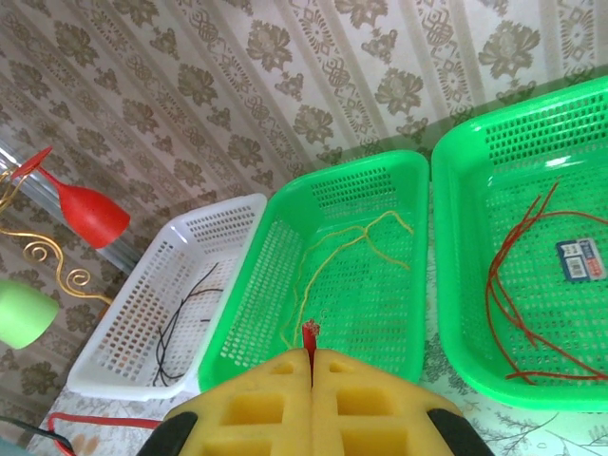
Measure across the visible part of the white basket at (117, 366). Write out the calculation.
Actual size ≈ 35.2 cm
Edge pixels: (118, 398), (243, 196)
Apparent size = √((243 - 118)² + (398 - 196)²) = 238 px
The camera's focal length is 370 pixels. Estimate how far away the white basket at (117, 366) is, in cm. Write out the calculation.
Distance = focal length · actual size / apparent size = 370 · 35.2 / 238 = 54.7 cm
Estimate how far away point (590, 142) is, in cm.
46.5
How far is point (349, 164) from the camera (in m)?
0.568
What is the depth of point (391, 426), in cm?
6.0
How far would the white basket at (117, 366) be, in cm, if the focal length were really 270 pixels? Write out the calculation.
Distance = focal length · actual size / apparent size = 270 · 35.2 / 238 = 39.9 cm
